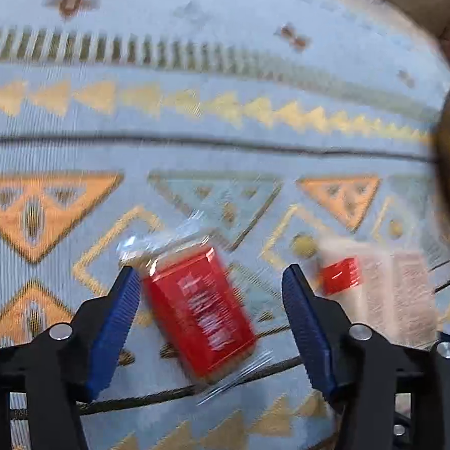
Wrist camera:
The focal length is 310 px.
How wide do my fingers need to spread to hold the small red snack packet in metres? 0.039 metres
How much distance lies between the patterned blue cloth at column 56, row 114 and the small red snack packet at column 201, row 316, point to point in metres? 0.126 metres
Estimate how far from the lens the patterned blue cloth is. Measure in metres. 0.149 metres
